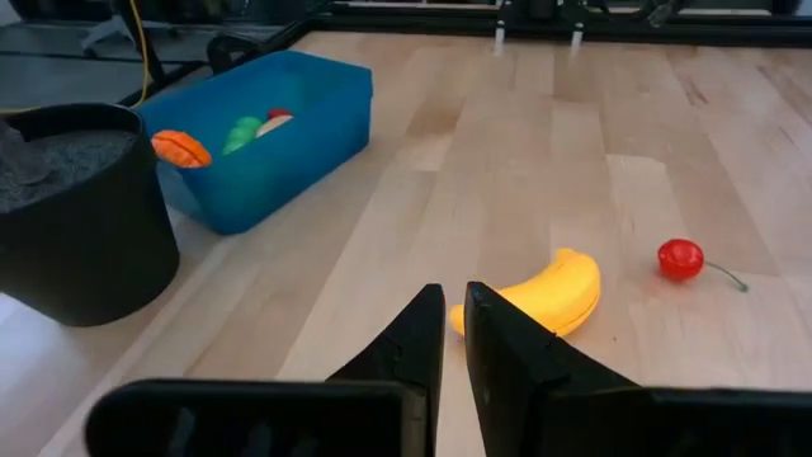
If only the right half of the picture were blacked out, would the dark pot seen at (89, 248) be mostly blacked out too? no
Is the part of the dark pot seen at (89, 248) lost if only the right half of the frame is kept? yes
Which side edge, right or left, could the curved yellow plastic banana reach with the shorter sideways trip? right
